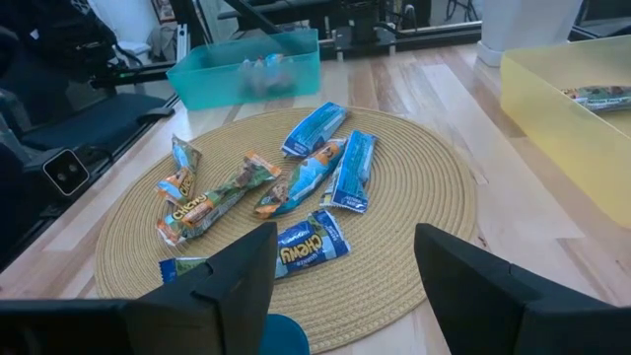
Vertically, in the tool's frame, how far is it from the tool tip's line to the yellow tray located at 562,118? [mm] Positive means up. 5
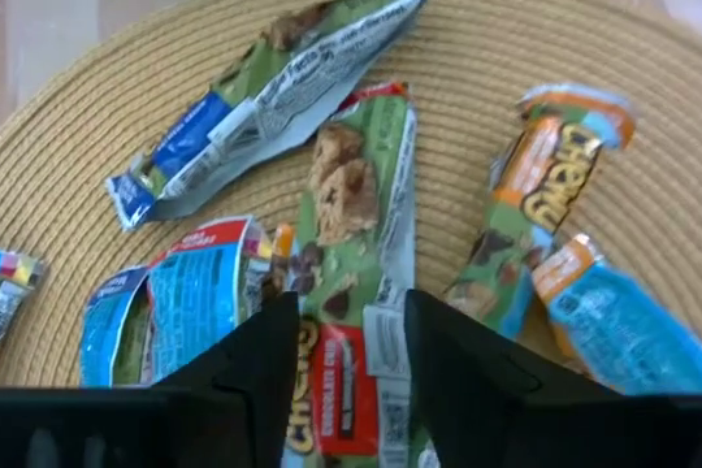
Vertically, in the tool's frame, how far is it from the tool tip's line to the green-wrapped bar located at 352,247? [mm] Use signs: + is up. 10
